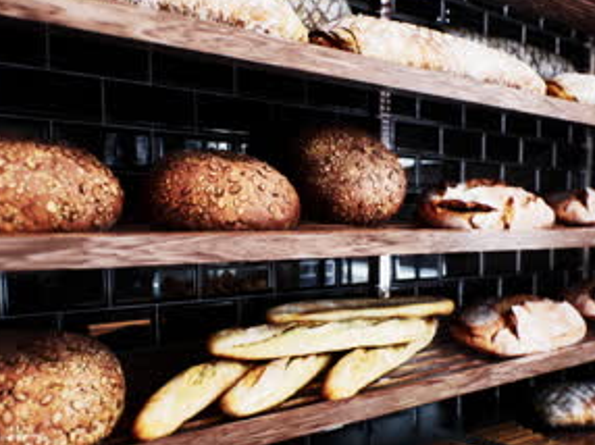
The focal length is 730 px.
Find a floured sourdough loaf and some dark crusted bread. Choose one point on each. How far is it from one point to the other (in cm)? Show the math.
Floured sourdough loaf: pixel (427, 50), depth ≈ 103.5 cm
Dark crusted bread: pixel (1, 188), depth ≈ 72.7 cm
Offset across the image ≈ 50.7 cm
Depth offset = 103.5 - 72.7 = 30.8 cm
Straight-line distance = √(offset across the image² + depth offset²) = √(50.7² + 30.8²) = 59.3 cm
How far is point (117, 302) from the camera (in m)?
1.084
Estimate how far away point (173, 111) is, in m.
1.107
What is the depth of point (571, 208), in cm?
137.5
